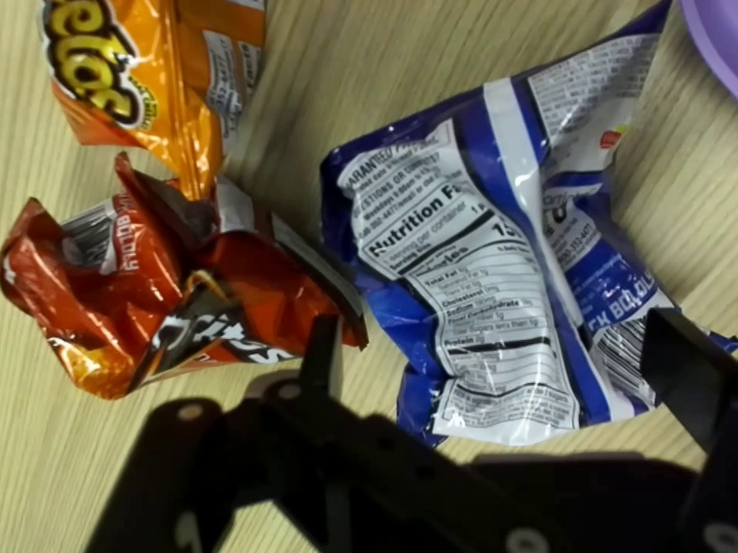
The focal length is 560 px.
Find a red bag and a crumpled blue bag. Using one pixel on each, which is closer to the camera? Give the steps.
Red bag: pixel (129, 299), depth ≈ 21.2 cm
Crumpled blue bag: pixel (490, 260), depth ≈ 17.9 cm
Comparison: 17.9 < 21.2
Closer to the camera: crumpled blue bag
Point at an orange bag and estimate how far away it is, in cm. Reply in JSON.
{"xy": [174, 84], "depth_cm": 16.7}
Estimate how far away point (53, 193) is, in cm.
25.9
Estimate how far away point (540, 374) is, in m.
0.181
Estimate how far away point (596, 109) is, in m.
0.151
